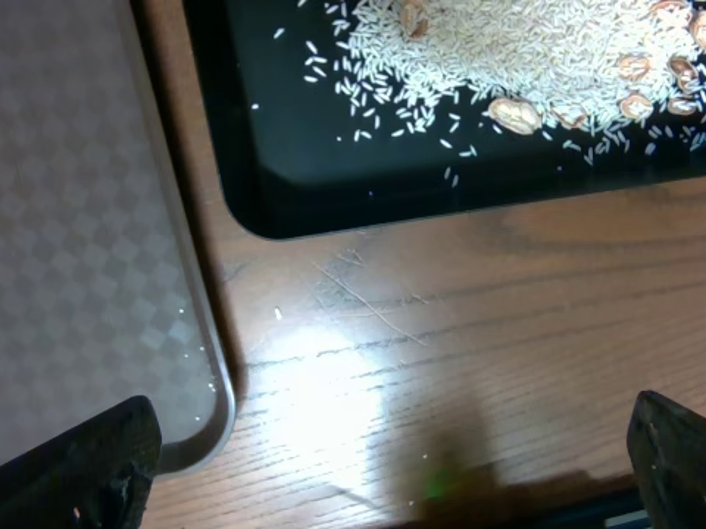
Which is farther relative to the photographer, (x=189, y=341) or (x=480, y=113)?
(x=189, y=341)

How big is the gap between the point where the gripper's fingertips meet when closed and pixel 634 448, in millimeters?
51

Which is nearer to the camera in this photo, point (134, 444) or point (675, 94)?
point (134, 444)

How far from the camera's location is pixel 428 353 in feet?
0.925

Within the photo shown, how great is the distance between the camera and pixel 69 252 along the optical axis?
10.84 inches

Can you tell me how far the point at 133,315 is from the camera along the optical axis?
28.2 centimetres

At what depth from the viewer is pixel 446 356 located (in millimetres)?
282

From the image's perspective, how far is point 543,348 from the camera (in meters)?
0.279

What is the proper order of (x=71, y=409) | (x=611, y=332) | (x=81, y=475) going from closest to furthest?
(x=81, y=475), (x=611, y=332), (x=71, y=409)

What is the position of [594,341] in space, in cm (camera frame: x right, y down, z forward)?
(14.5, 4.6, 27.7)

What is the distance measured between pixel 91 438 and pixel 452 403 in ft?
0.787

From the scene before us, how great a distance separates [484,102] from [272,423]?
223 millimetres

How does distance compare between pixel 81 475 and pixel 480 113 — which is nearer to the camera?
pixel 81 475

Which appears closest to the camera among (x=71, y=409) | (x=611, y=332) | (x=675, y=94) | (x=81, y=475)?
(x=81, y=475)

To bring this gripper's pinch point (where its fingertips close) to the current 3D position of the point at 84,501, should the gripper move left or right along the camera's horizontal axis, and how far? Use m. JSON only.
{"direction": "left", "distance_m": 0.049}

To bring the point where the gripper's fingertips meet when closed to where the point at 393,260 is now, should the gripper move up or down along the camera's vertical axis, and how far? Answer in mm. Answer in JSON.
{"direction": "up", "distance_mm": 37}

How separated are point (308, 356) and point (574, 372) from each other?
161mm

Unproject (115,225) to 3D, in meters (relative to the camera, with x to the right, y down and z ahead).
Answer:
(-0.130, -0.022, 0.271)

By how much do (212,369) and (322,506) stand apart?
4.48 inches

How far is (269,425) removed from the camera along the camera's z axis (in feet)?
0.967

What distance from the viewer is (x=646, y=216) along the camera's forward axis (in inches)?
10.25

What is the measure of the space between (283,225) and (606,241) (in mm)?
182

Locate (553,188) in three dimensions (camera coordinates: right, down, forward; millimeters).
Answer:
(109, -41, 252)

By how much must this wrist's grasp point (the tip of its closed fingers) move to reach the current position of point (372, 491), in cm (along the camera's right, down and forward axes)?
(0.7, 11.0, 20.7)

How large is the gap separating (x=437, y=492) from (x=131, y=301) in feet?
0.720

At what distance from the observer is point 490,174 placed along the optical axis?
25.6 centimetres

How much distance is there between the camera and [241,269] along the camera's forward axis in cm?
27.5
